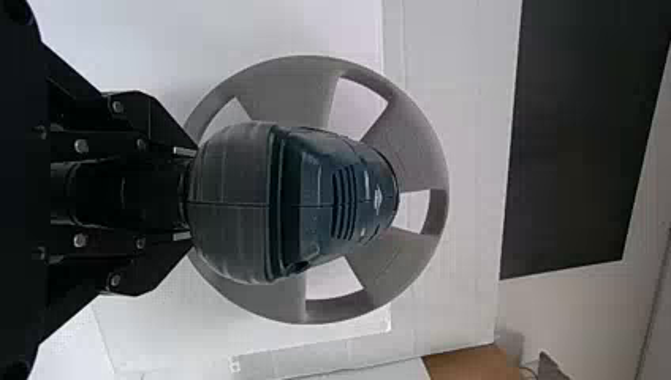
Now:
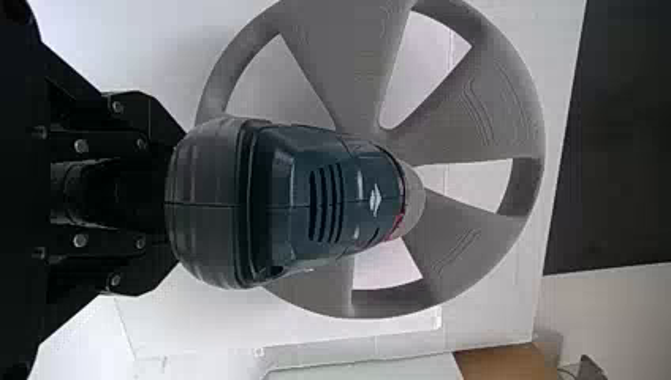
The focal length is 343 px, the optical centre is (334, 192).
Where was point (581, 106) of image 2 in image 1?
[524, 126]
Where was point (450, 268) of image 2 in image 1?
[383, 278]
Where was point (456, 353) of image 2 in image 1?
[424, 358]
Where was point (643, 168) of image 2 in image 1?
[581, 180]
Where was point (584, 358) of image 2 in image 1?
[542, 355]
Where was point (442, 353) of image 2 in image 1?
[410, 359]
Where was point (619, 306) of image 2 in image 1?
[569, 305]
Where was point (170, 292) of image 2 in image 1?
[148, 308]
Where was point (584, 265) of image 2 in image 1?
[536, 269]
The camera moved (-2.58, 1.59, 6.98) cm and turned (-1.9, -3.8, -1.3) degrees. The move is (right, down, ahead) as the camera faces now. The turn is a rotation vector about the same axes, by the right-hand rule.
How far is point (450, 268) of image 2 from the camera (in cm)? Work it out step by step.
In image 1: (383, 278)
Lens distortion: small
With the camera's turn undone = (383, 278) rotated by (1.9, 3.8, 1.3) degrees = (404, 268)
Parallax in x = 404 - 450 = -46 px
Pixels from centre = 404 - 334 = 70 px
Depth = (focal length * move right - pixels from centre * move ahead) / parallax = (343 * (-2.58) - 70 * 6.98) / (-46) = (-884.94 - 488.6) / (-46) = -1373.54 / (-46) = 29.9 cm
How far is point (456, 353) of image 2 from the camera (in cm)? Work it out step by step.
In image 1: (424, 358)
Lens distortion: small
With the camera's turn undone = (424, 358) rotated by (1.9, 3.8, 1.3) degrees = (443, 349)
Parallax in x = 443 - 456 = -13 px
Pixels from centre = 443 - 334 = 109 px
Depth = (focal length * move right - pixels from centre * move ahead) / parallax = (343 * (-2.58) - 109 * 6.98) / (-13) = (-884.94 - 760.82) / (-13) = -1645.76 / (-13) = 126.6 cm
